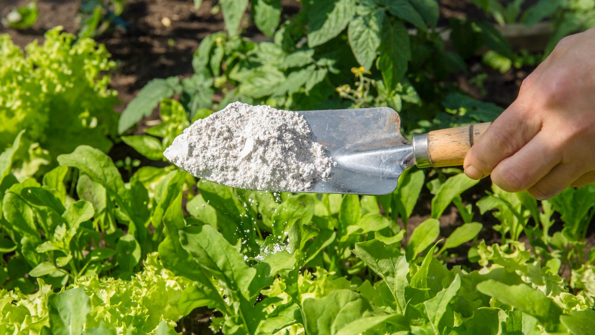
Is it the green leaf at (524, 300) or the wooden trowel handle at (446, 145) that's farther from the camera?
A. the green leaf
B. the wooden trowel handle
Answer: B. the wooden trowel handle
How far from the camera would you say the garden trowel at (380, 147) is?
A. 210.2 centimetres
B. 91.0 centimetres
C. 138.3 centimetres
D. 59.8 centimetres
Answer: D. 59.8 centimetres
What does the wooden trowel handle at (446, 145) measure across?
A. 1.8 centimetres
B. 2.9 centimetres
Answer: B. 2.9 centimetres
